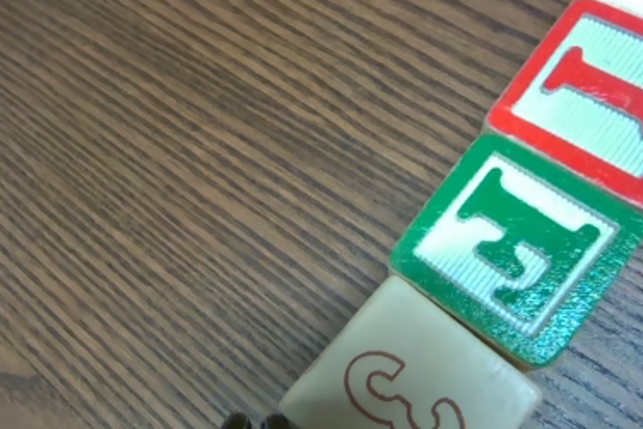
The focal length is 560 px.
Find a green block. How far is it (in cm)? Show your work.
Location: (522, 238)
Edges: (440, 189), (597, 302)
Span in pixels = √((597 − 440)² + (302 − 189)²) = 193 px
Actual span ≈ 2.9 cm
Depth = focal length × actual span / span in pixels = 560 × 2.9 / 193 = 8.4 cm
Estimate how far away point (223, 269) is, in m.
0.13
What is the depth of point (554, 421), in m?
0.11
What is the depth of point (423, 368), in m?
0.09
